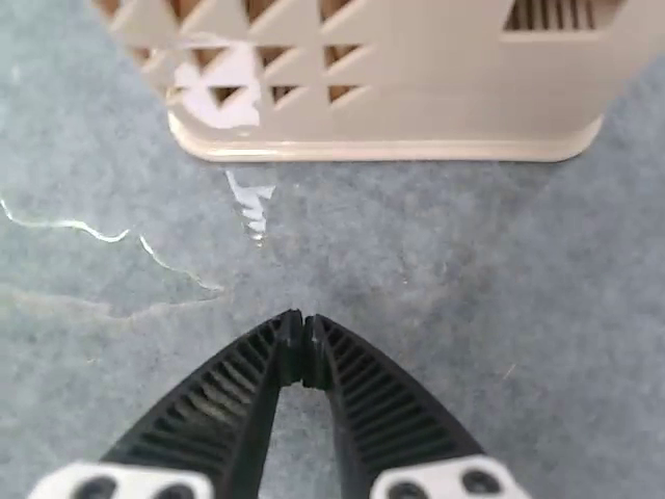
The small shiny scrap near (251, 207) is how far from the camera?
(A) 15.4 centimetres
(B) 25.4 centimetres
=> (A)
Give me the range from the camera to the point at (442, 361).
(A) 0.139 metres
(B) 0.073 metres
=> (A)
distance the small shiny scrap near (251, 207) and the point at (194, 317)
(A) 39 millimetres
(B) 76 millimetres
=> (A)
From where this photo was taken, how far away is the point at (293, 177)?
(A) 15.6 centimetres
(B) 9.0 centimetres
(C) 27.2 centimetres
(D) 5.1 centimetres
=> (A)
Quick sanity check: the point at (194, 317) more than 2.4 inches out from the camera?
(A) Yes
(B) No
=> (A)
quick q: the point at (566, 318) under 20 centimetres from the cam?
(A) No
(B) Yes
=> (B)
